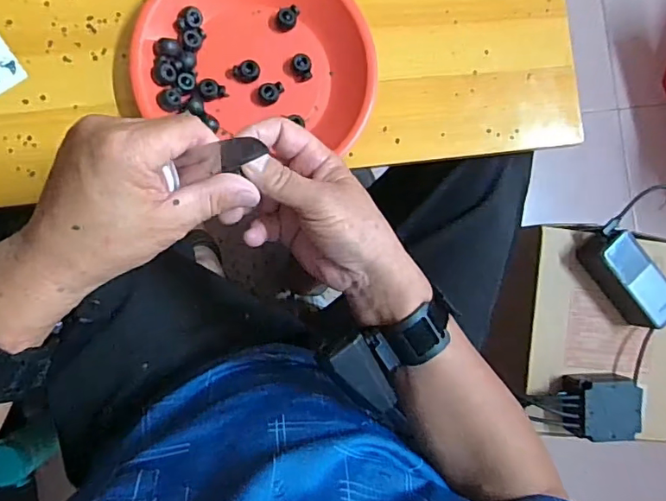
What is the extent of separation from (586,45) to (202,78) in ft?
2.925

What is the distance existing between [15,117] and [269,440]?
332mm

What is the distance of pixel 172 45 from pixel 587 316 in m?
0.597

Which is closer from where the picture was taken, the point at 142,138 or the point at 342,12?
the point at 142,138

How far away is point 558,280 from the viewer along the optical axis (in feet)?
2.199

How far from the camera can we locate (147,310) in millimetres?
486

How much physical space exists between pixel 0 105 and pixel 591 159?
103.0 cm

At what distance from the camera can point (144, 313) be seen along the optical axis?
0.483 m

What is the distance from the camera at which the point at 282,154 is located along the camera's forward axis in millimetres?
354

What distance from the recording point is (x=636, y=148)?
39.63 inches

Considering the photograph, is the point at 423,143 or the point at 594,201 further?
the point at 594,201

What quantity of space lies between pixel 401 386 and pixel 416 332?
0.053 metres

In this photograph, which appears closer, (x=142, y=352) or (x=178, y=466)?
(x=178, y=466)

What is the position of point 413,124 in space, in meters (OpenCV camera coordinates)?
(0.073, -0.115, 0.465)

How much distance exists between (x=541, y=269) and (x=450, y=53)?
1.082 feet

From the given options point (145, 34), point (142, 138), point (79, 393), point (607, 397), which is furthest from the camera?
point (607, 397)

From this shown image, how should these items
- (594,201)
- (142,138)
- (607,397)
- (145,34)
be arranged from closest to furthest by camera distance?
(142,138), (145,34), (607,397), (594,201)

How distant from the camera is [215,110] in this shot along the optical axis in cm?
43.6

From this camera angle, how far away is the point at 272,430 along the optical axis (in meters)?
0.354

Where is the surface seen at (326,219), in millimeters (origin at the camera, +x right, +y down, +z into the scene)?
(-4, -20, 326)

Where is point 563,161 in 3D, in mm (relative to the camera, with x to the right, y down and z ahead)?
(496, -190, 1094)

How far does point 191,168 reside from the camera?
0.311 meters

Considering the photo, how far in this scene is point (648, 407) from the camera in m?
0.679
